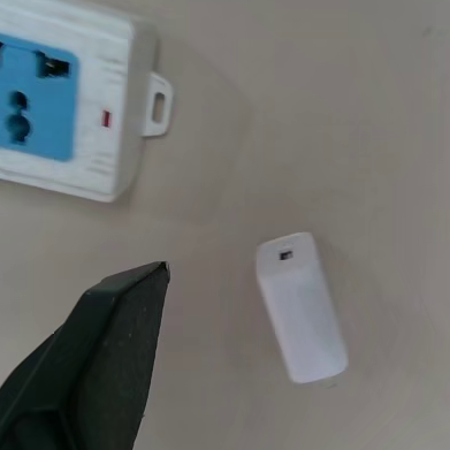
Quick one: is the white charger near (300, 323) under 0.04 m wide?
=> yes
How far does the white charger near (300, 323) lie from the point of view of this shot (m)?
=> around 0.169 m
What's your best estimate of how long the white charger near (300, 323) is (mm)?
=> around 58 mm
